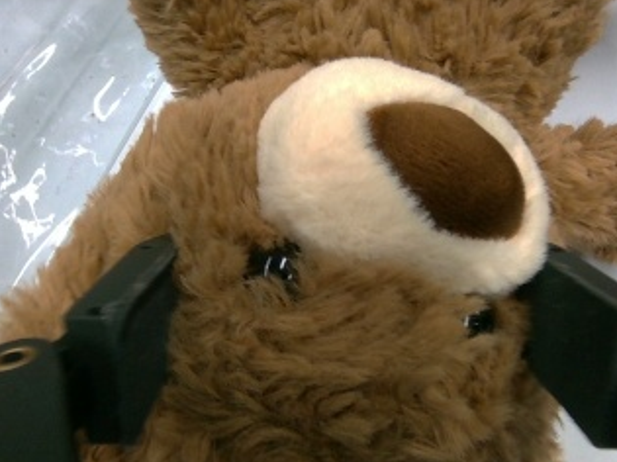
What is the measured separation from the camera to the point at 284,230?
3.21 inches

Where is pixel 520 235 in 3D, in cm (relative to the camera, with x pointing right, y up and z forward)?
(4.0, -0.1, 8.1)

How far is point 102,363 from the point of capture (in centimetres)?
6.0

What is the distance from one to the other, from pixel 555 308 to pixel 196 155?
0.250 feet

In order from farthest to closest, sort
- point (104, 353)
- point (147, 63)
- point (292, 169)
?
1. point (147, 63)
2. point (292, 169)
3. point (104, 353)

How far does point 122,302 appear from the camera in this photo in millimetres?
64

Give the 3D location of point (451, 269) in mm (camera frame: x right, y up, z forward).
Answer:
(26, -7, 78)

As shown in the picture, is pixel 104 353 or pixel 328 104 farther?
pixel 328 104

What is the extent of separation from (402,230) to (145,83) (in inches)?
8.77

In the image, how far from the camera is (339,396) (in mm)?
77

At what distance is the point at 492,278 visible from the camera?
7.9 centimetres

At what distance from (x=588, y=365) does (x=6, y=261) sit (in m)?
0.237

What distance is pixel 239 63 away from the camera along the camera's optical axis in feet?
0.476

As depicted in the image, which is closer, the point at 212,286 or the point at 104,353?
the point at 104,353

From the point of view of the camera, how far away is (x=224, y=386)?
0.257 feet

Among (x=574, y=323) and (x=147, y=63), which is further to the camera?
(x=147, y=63)

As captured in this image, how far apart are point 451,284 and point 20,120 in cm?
27.0

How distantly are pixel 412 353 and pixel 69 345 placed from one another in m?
0.056

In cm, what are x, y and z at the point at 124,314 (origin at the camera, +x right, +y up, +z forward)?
(-2.7, -1.2, 6.3)

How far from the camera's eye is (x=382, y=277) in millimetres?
78

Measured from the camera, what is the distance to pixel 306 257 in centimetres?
8.0

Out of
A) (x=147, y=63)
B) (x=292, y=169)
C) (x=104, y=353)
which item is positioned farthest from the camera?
(x=147, y=63)

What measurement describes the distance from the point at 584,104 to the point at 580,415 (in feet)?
0.619
